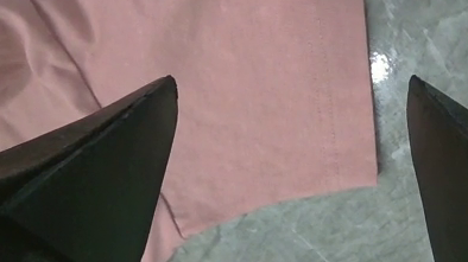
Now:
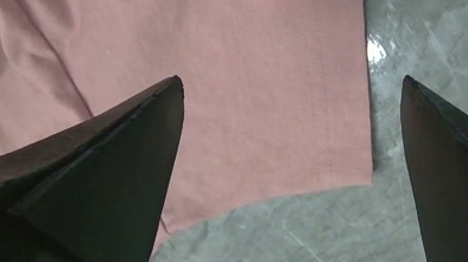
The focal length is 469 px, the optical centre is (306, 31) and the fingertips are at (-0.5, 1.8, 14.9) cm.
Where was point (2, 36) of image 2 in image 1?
[28, 49]
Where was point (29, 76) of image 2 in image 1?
[51, 87]
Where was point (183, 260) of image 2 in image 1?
out of view
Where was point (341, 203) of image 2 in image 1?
[348, 205]
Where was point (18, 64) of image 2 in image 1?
[41, 76]
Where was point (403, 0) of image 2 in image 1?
[402, 9]
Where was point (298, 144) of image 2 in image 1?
[306, 148]
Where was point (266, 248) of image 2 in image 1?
[276, 251]
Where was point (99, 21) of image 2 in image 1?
[117, 35]
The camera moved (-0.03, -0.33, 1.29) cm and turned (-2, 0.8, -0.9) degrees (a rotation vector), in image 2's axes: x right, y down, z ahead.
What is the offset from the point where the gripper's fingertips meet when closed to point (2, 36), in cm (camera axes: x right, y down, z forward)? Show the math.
Same point in image 1: (28, 49)
Lens distortion: small
Corrected for the turn = (28, 49) rotated by (2, -0.8, 0.9) degrees = (19, 28)
Parallax in x = 19 − 2 = 17 px
Pixels from centre = 19 − 306 = -287 px
Depth = (focal length × move right − pixels from centre × move ahead) / parallax = (469 × (-0.03) − (-287) × 1.29) / 17 = (-14.07 − (-370.23)) / 17 = 356.16 / 17 = 21.0 cm
Right of the camera ≈ -13.8 cm
Down from the camera ≈ 0.2 cm
Offset = (right, down, depth) − fingertips = (-13.8, 0.2, 21.0) − (-0.5, 1.8, 14.9) = (-13.3, -1.6, 6.1) cm
Between the fingers? no
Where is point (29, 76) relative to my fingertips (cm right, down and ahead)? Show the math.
Same point in image 1: (51, 87)
Lens distortion: small
Corrected for the turn = (51, 87) rotated by (2, -0.8, 0.9) degrees = (43, 67)
Parallax in x = 43 − 29 = 14 px
Pixels from centre = 43 − 306 = -263 px
Depth = (focal length × move right − pixels from centre × move ahead) / parallax = (469 × (-0.03) − (-263) × 1.29) / 14 = (-14.07 − (-339.27)) / 14 = 325.2 / 14 = 23.2 cm
Right of the camera ≈ -13.9 cm
Down from the camera ≈ 2.2 cm
Offset = (right, down, depth) − fingertips = (-13.9, 2.2, 23.2) − (-0.5, 1.8, 14.9) = (-13.4, 0.4, 8.3) cm
Between the fingers? no
